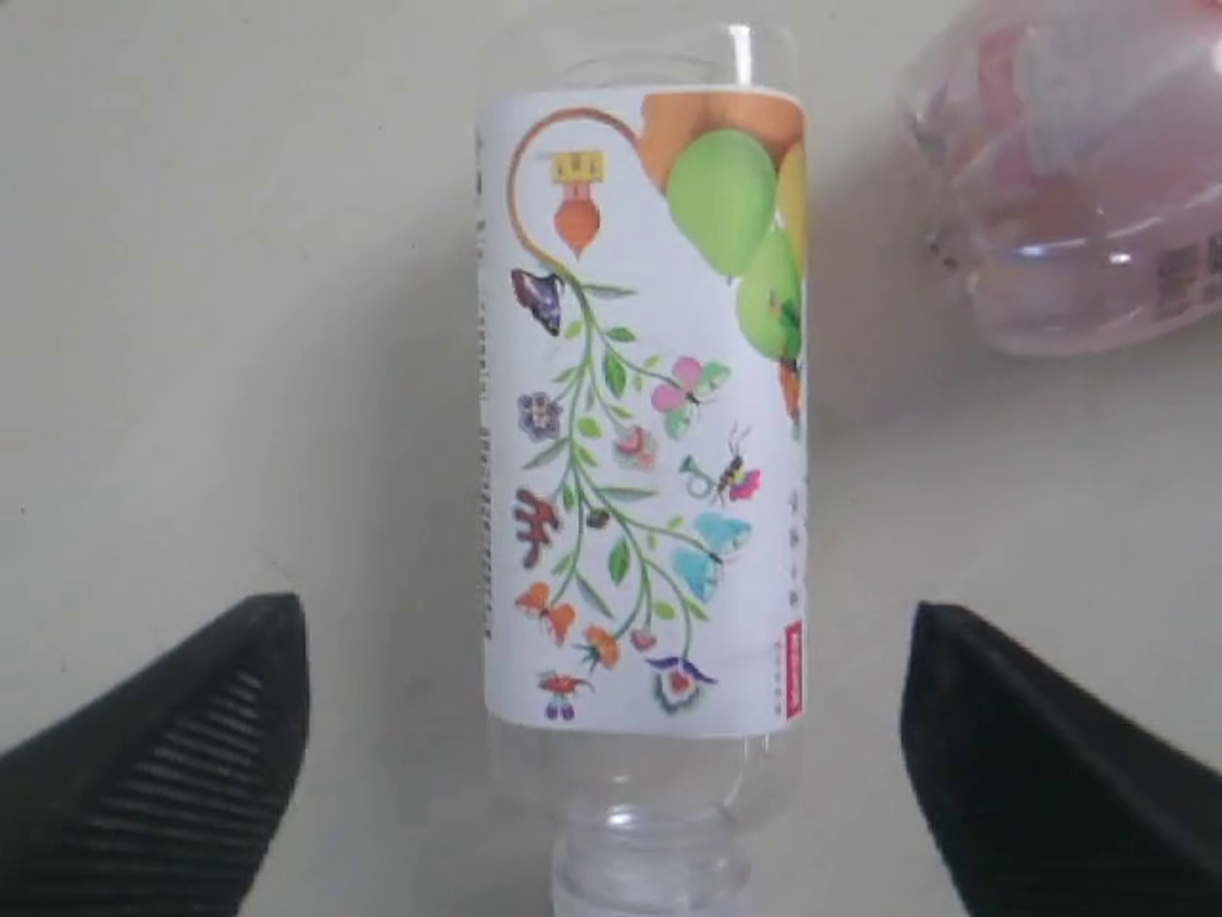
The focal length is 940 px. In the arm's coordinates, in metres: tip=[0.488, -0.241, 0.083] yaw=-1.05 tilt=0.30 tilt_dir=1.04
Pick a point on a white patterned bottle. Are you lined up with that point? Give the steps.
White patterned bottle: pixel (642, 153)
Going straight down, the gripper lands at: (654, 579)
Offset right in the picture ≈ -0.003 m
Offset up in the picture ≈ 0.071 m
Picture right, in the arm's axes = (cos(yaw), sin(yaw)) = (cos(-1.05), sin(-1.05)) = (0.498, -0.867)
Picture up, in the arm's axes = (-sin(yaw), cos(yaw)) = (0.867, 0.498)
Move = offset right × picture right + offset up × picture up = -0.003 × (0.498, -0.867) + 0.071 × (0.867, 0.498) = (0.060, 0.038) m
New position = tip + move = (0.488, -0.241) + (0.060, 0.038) = (0.548, -0.203) m
Length of the move = √(0.060² + 0.038²) = 0.071 m
Lined up (within 0.02 m)? 0.071 ≥ 0.02, so no
